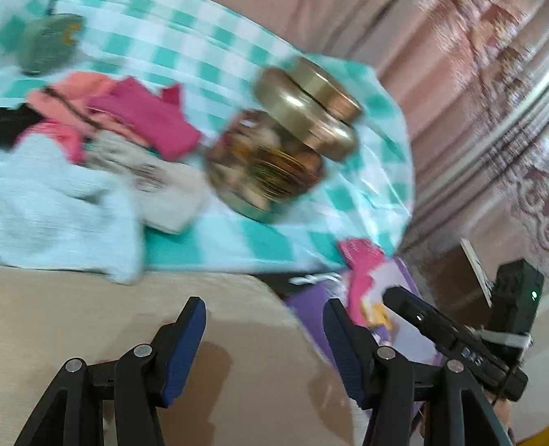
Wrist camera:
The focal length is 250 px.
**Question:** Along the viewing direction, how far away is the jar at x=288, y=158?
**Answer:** 0.227 metres

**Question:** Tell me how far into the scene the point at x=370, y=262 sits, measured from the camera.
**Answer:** 0.372 metres

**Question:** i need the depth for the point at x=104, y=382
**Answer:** 0.055 metres

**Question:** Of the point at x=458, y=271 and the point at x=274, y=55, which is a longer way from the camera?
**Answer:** the point at x=458, y=271

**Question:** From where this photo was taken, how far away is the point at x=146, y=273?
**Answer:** 0.166 metres

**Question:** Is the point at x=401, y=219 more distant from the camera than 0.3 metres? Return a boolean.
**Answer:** true

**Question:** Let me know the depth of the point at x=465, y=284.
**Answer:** 1.438 metres

